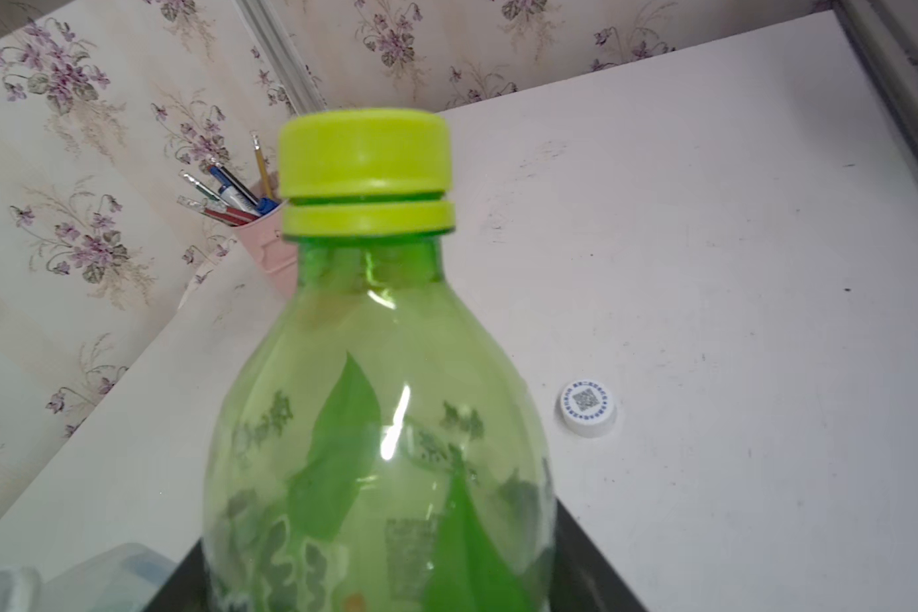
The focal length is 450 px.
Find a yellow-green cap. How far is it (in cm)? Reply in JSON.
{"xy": [356, 157], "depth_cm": 6.8}
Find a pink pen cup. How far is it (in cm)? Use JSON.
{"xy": [259, 235], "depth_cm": 40.0}
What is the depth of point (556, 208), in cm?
41.3
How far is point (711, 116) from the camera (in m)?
0.412
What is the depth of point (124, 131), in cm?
60.1
